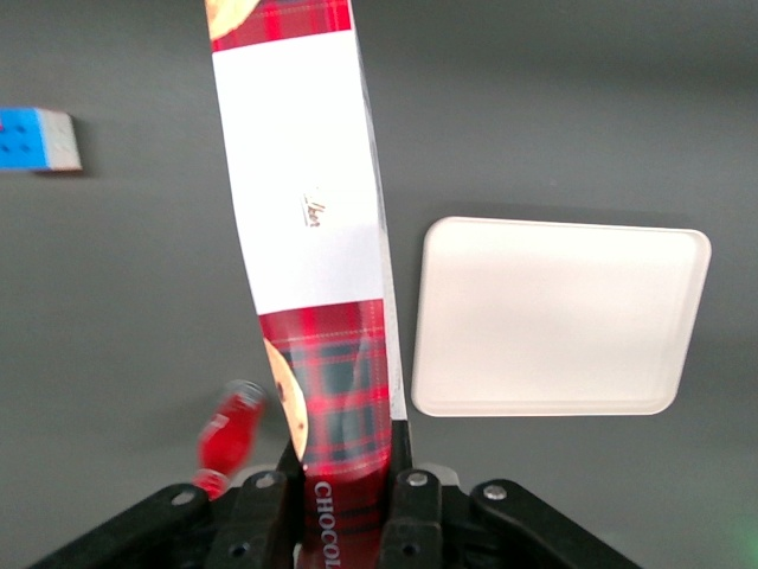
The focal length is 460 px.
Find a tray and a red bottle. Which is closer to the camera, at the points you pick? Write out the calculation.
Tray: pixel (551, 314), depth ≈ 60.8 cm
Red bottle: pixel (230, 427), depth ≈ 48.9 cm
Comparison: 48.9 < 60.8
Closer to the camera: red bottle
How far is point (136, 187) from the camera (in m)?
0.51
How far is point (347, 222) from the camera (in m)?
0.12
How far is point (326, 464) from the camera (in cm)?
13.1
